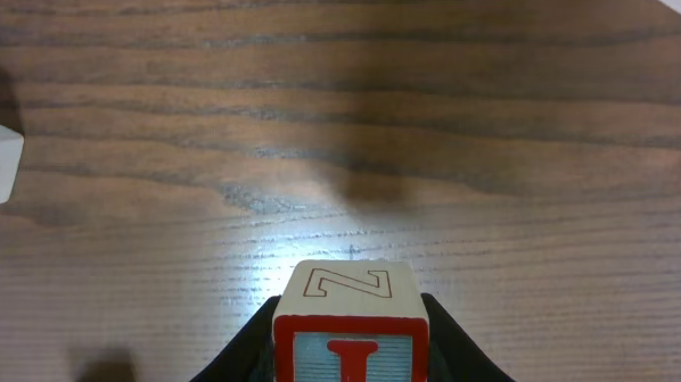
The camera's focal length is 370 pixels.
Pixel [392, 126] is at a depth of 13 centimeters.
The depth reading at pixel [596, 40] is 12 centimeters.
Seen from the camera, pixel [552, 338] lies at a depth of 14 centimeters.
